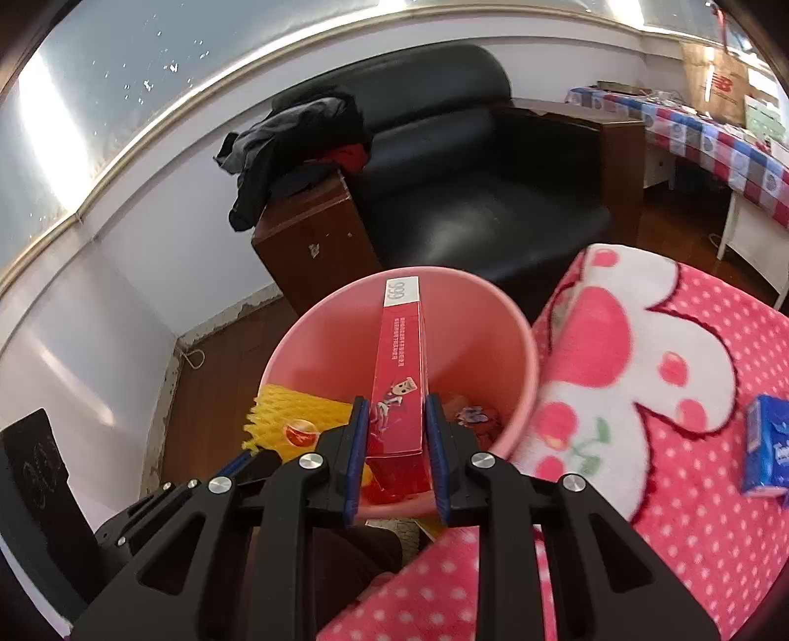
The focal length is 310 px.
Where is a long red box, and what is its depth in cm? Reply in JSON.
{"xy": [399, 379], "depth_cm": 13.7}
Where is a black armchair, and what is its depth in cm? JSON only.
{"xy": [483, 197], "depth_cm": 70.4}
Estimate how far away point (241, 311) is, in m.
1.348
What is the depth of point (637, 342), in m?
0.184
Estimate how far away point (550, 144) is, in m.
0.606
